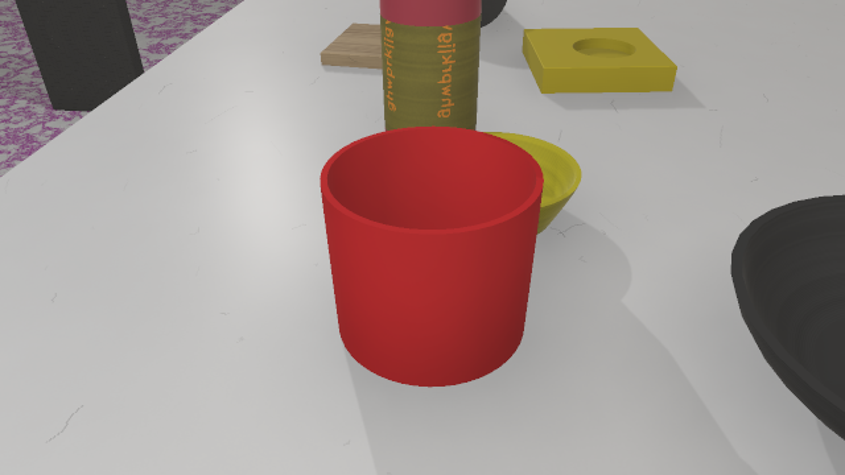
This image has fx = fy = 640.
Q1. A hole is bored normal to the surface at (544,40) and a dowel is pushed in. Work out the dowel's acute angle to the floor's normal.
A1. 0°

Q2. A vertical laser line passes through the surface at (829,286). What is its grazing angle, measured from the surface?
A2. 53°

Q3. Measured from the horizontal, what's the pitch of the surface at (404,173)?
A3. 89°

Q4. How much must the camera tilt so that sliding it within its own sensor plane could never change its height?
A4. 56°

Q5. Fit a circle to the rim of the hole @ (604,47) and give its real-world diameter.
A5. 37mm

